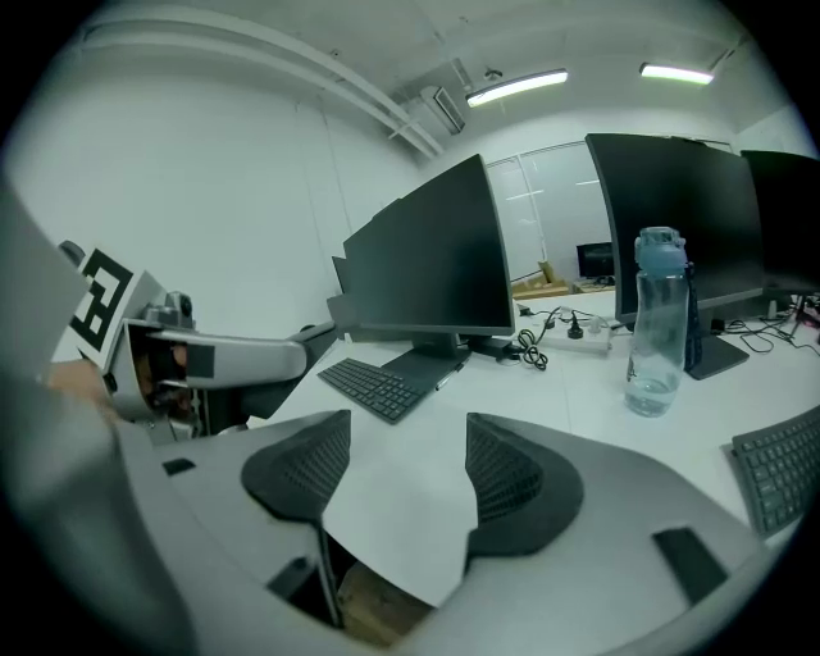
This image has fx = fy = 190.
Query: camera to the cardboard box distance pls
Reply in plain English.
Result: Close to 201.5 centimeters.
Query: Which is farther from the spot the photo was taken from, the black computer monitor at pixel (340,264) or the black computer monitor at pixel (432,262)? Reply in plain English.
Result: Farther: the black computer monitor at pixel (340,264)
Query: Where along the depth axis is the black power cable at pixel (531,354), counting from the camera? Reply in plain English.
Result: That's 40.0 centimeters.
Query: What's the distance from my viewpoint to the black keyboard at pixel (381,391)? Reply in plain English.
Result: I'd say 43.1 centimeters.
